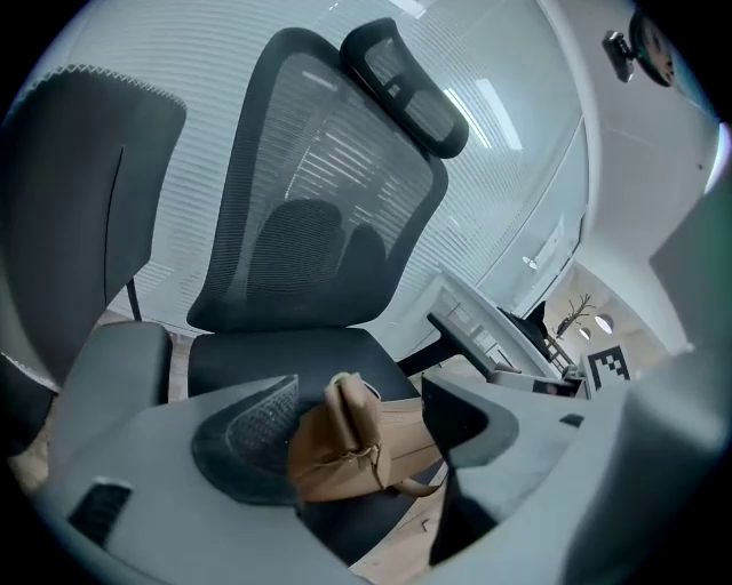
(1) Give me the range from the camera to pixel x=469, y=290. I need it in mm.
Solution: The camera sees pixel x=469, y=290 at a depth of 603 mm.
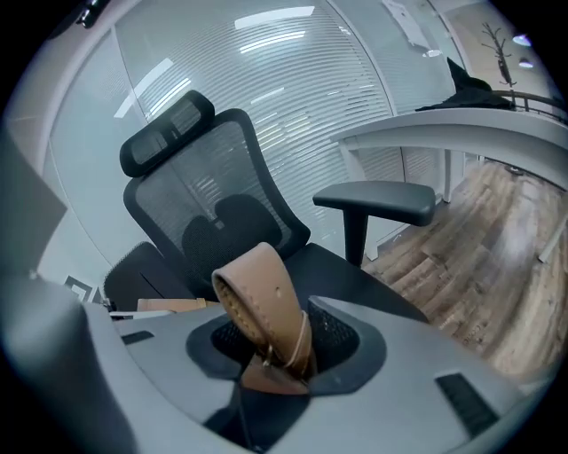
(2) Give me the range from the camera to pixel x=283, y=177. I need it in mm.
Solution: The camera sees pixel x=283, y=177 at a depth of 555 mm.
